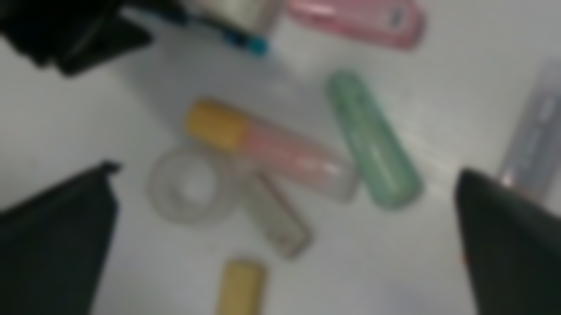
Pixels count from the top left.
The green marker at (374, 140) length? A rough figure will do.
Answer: 9 centimetres
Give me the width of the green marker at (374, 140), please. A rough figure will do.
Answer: 3 centimetres
